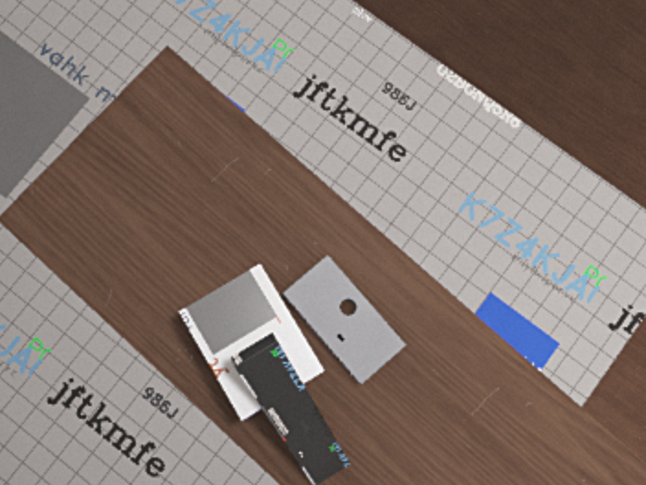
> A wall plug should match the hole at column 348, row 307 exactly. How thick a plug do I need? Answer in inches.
0.6
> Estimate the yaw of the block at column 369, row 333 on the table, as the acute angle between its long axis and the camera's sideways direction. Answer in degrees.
49
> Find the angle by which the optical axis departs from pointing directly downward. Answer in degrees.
11
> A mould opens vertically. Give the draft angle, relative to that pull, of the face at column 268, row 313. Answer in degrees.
90
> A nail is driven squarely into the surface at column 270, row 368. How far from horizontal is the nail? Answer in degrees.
50
